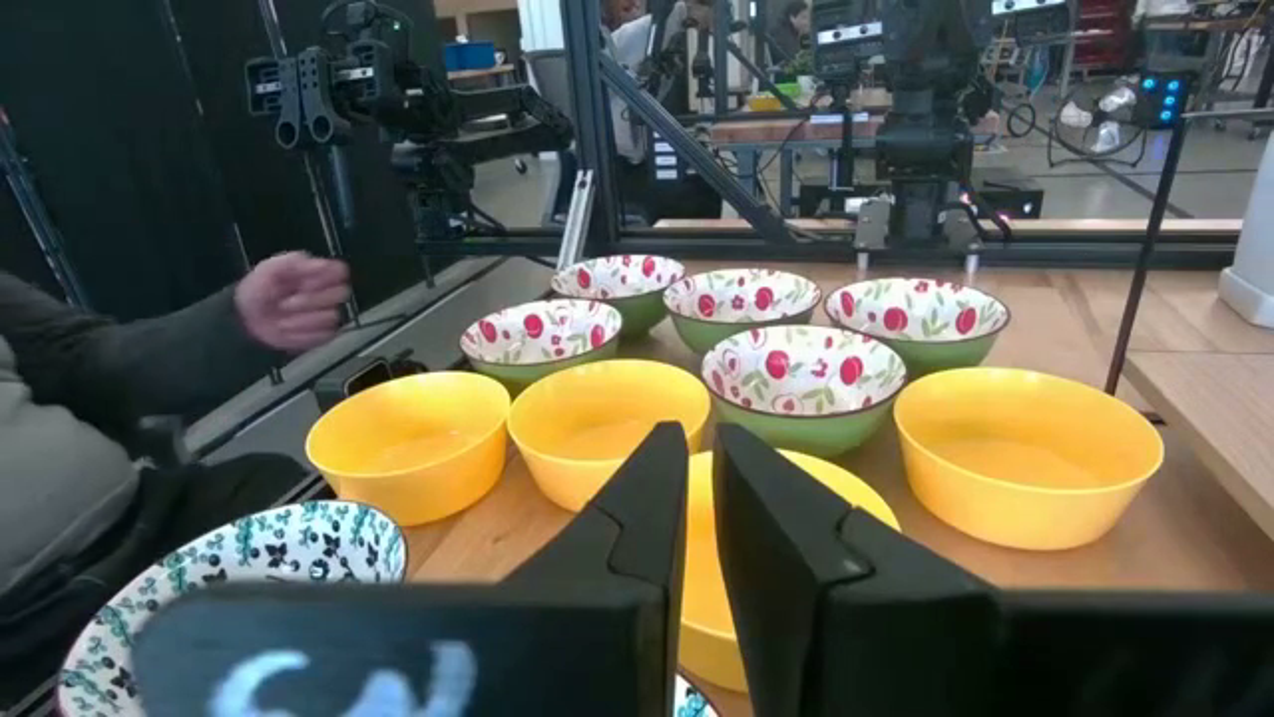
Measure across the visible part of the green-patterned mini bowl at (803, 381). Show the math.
Physical size ≈ 11.3 cm
Opposite edges: (711, 391), (898, 391)
Size in pixels = 898 − 711 = 187 px
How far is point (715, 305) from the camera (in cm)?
55.0
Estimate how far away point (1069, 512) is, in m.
0.292
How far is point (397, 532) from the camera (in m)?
0.290
